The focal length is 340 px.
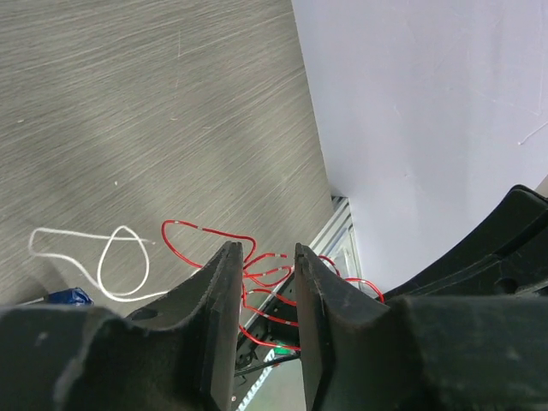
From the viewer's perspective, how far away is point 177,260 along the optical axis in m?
0.396

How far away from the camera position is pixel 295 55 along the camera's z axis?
0.532m

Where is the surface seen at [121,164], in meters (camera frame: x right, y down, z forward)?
(-0.151, -0.042, 0.328)

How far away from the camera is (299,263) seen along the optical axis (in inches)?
4.72

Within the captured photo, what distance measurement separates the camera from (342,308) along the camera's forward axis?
74 mm

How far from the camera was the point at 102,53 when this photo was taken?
301 millimetres

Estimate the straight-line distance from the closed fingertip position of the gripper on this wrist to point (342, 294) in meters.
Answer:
0.067

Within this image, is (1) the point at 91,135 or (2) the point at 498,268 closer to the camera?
(2) the point at 498,268

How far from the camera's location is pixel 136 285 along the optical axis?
357 millimetres

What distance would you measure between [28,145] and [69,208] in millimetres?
61

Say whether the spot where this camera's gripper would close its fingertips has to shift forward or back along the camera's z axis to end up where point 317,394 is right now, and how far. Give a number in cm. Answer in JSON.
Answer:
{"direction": "back", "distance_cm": 6.9}

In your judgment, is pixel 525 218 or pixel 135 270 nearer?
pixel 525 218

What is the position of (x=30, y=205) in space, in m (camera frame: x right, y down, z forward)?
(-0.199, -0.002, 0.271)

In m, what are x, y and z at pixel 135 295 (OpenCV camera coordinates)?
(-0.149, 0.095, 0.357)

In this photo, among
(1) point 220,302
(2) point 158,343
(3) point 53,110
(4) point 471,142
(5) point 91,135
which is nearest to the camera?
(2) point 158,343

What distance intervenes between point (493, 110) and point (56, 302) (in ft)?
1.920

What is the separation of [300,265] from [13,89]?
0.273 metres

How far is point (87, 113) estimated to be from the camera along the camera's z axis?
0.297 meters

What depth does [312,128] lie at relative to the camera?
0.598 metres

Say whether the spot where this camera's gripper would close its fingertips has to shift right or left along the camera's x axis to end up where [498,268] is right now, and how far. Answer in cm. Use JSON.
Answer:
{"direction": "right", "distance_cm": 11.4}

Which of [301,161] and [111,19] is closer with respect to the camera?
[111,19]

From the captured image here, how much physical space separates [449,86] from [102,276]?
53.0cm

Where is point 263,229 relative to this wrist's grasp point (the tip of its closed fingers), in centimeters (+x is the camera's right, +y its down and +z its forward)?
(-1.4, 1.5, 37.0)

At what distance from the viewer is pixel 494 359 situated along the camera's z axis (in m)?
0.031

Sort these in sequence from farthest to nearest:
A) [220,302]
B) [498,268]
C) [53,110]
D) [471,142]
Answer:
1. [471,142]
2. [53,110]
3. [498,268]
4. [220,302]

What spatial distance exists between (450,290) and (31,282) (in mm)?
313

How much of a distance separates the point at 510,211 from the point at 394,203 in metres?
0.524
